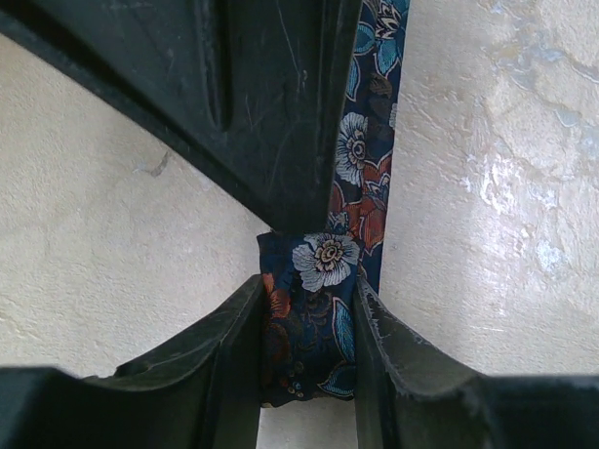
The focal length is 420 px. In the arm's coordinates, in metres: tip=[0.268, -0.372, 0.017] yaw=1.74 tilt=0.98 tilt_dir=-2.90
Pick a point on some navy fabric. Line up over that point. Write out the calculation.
Navy fabric: pixel (312, 264)
Going straight down, the gripper lands at: (310, 286)
Offset right in the picture ≈ 0.003 m
Offset up in the picture ≈ 0.008 m
Picture right, in the arm's axes = (cos(yaw), sin(yaw)) = (cos(1.74), sin(1.74)) = (-0.168, 0.986)
Picture up, in the arm's axes = (-sin(yaw), cos(yaw)) = (-0.986, -0.168)
Move = offset right × picture right + offset up × picture up = 0.003 × (-0.168, 0.986) + 0.008 × (-0.986, -0.168) = (-0.008, 0.002) m
New position = tip + move = (0.268, -0.372) + (-0.008, 0.002) = (0.260, -0.370) m
Length of the move = √((-0.008)² + 0.002²) = 0.008 m
Lined up to begin with (within 0.02 m)? 0.008 < 0.02, so yes
